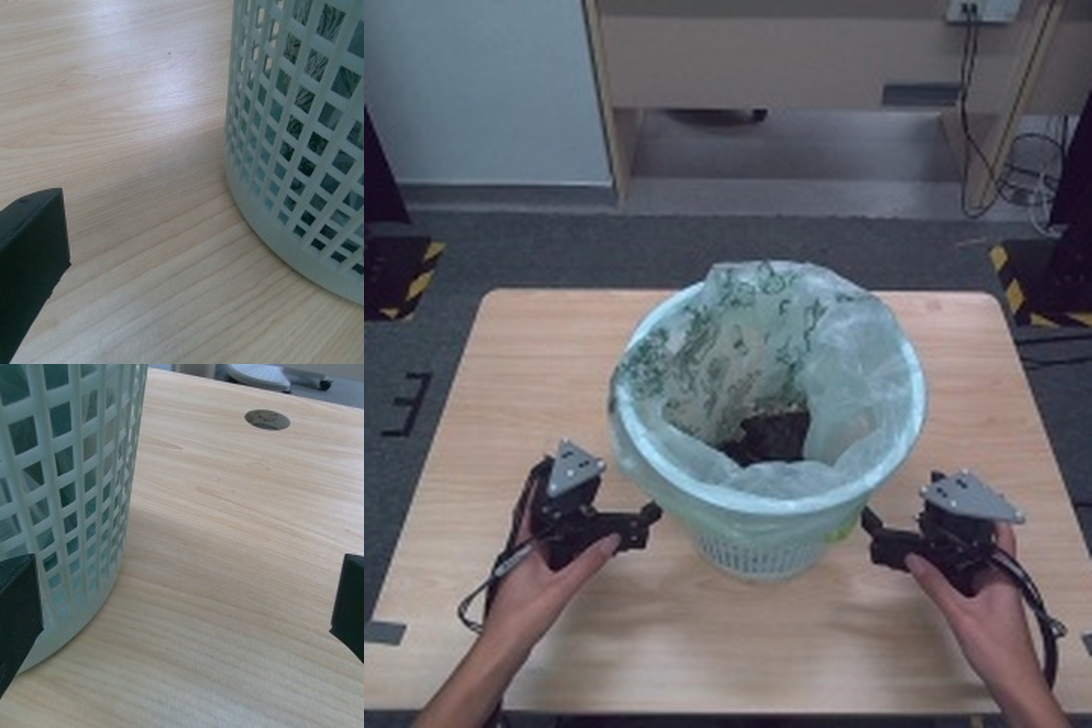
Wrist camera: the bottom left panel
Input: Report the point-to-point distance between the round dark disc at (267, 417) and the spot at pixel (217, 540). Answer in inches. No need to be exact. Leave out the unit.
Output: 8
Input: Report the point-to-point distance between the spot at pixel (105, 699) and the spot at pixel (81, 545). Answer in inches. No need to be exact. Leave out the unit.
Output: 3
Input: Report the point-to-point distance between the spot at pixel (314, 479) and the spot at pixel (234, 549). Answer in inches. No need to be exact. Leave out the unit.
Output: 5
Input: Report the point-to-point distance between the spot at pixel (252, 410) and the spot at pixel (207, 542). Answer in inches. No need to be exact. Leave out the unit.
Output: 9
